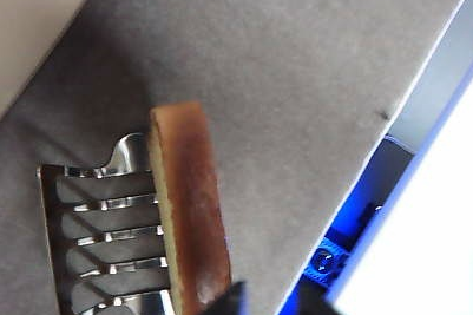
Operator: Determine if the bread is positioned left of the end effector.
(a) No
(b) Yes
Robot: b
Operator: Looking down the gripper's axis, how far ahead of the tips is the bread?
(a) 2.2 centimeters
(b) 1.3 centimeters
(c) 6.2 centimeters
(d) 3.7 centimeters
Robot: c
